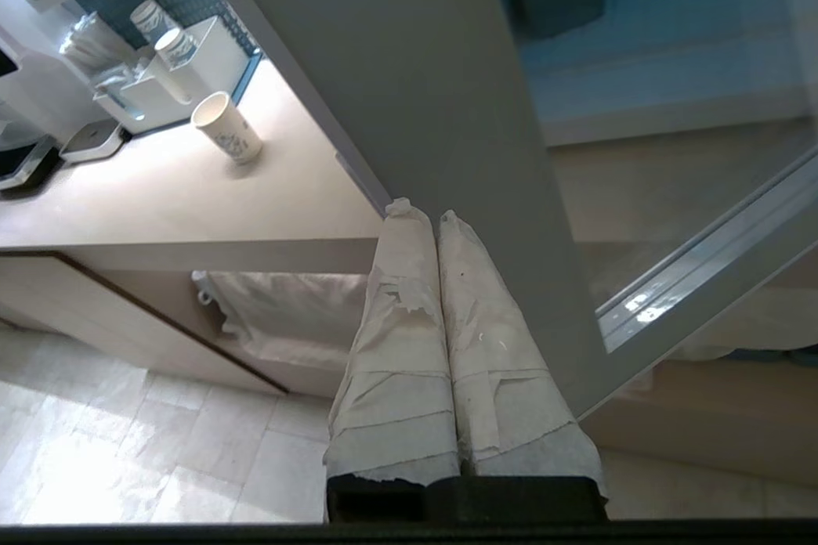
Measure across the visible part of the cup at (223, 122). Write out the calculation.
Real size ≈ 11.1 cm
Edges: (202, 101), (256, 155)
Size in the image = sqrt((256 - 202)^2 + (155 - 101)^2) = 76 px
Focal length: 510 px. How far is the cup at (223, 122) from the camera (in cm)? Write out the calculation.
Depth = focal length * real size / size in the image = 510 * 11.1 / 76 = 74.5 cm
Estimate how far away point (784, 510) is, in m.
0.985
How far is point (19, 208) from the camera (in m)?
1.140
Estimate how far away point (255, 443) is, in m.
1.629
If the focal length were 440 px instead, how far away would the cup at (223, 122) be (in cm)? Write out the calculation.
Depth = focal length * real size / size in the image = 440 * 11.1 / 76 = 64.3 cm
